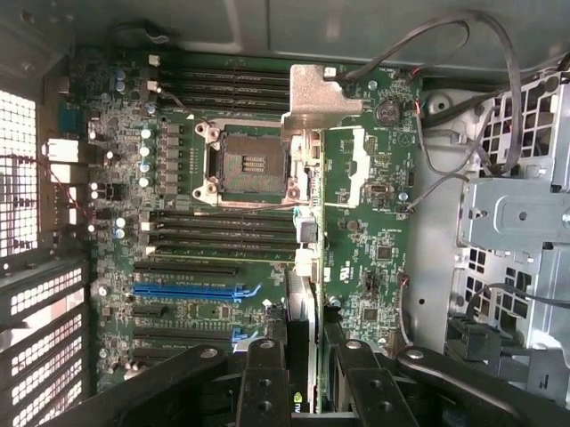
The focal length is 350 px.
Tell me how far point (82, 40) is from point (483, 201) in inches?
13.01

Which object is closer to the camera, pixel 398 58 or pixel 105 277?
pixel 398 58

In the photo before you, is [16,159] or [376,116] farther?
[376,116]

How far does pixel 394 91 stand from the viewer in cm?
30.4

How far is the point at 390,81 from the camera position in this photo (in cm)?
30.3

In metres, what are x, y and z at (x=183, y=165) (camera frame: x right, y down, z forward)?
(-0.087, -0.046, 0.304)

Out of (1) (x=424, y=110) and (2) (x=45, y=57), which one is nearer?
(2) (x=45, y=57)

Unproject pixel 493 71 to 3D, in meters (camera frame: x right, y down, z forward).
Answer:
(0.182, -0.127, 0.301)

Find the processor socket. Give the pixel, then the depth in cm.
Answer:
[250, 164], 30.4 cm

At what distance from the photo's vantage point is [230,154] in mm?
303

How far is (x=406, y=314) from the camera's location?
34.1 centimetres

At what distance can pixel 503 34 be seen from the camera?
0.211 meters

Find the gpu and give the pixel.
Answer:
(316, 93)

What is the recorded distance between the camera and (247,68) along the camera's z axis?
0.297 meters

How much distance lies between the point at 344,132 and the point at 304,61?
0.228ft

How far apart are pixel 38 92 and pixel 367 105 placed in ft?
0.861

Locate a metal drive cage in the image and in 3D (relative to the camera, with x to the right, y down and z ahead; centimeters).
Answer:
[517, 214], at (15.8, -0.2, 23.6)

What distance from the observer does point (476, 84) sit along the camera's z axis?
0.320m

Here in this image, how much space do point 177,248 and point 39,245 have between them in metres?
0.105

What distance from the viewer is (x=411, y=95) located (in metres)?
0.305
